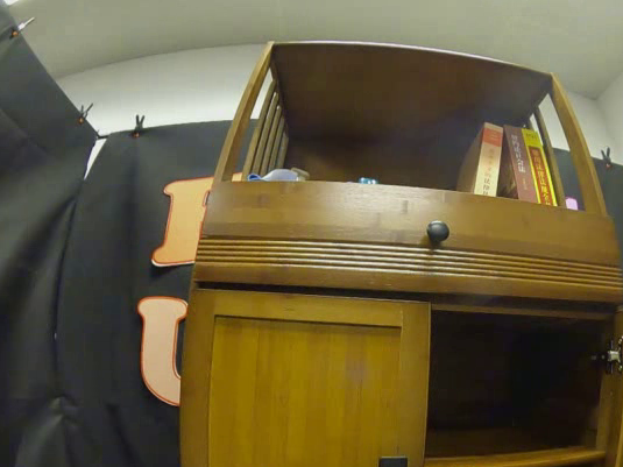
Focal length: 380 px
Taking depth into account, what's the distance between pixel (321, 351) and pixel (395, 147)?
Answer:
Best guess: 71.1 cm.
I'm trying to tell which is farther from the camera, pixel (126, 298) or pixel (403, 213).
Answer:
My answer is pixel (126, 298).
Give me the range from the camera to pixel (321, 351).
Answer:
The camera is 38.3 cm from pixel (321, 351).
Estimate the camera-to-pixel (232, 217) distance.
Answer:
Pixel (232, 217) sits about 46.1 cm away.
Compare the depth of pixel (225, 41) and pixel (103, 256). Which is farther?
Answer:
Pixel (225, 41) is more distant.
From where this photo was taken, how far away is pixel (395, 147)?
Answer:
93.4 cm from the camera.
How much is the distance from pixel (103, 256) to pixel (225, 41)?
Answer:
I'd say 186.4 cm.
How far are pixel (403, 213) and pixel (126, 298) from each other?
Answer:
Looks like 83.1 cm.
